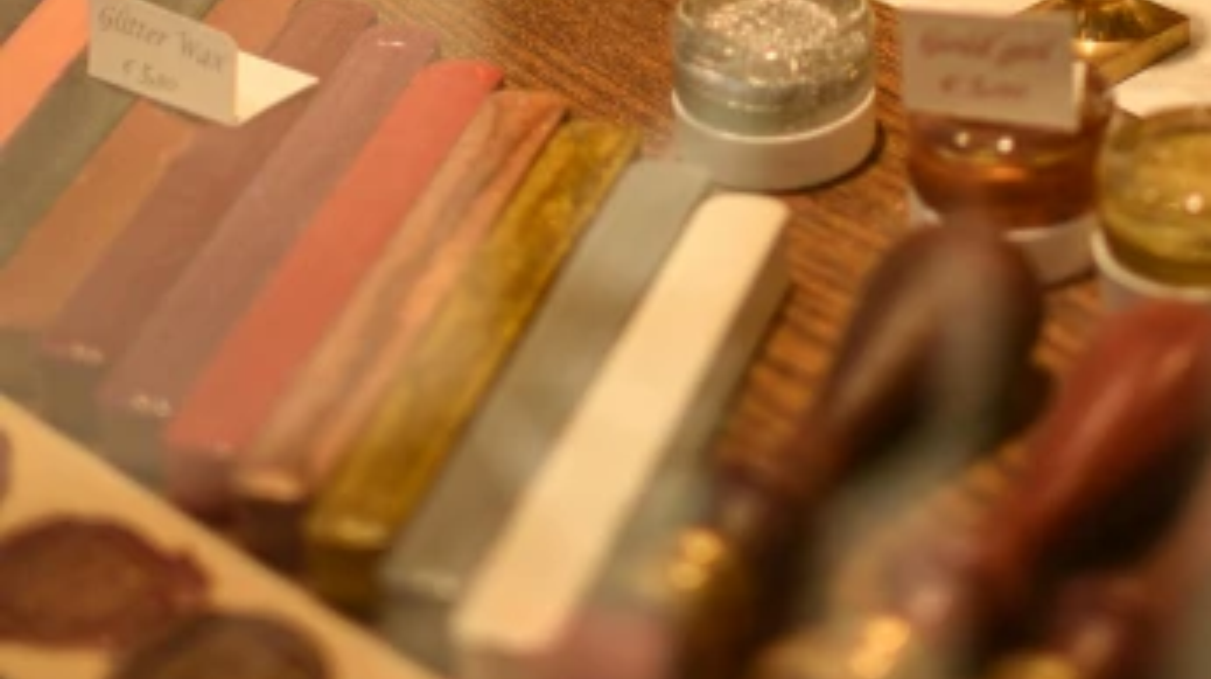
Q1. Depth estimate for the white wax stick seen at column 621, row 446, please. Give it in millimeters. Roughly is fine. Answer in a sentence.
A1. I'd estimate 596 millimeters.

Q2. How long is it, the price tag seen at column 183, row 61 in millimeters? Roughly is fine. Tell me briefly.
A2. About 32 millimeters.

